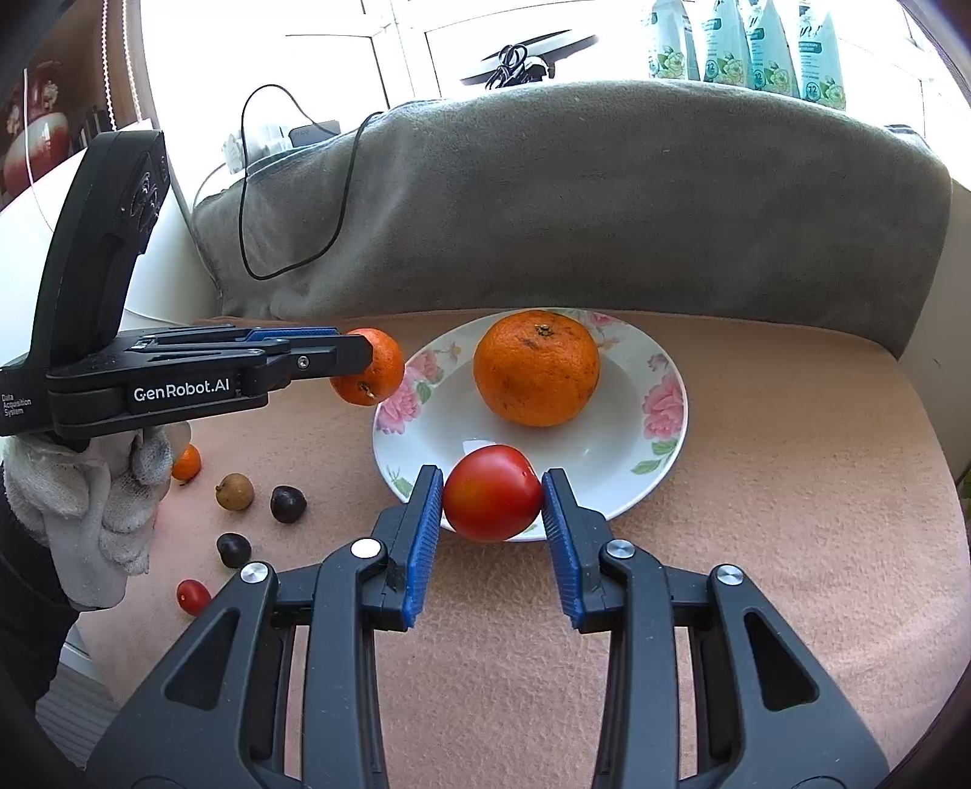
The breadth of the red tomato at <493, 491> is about 30 millimeters.
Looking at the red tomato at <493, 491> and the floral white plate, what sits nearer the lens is the red tomato.
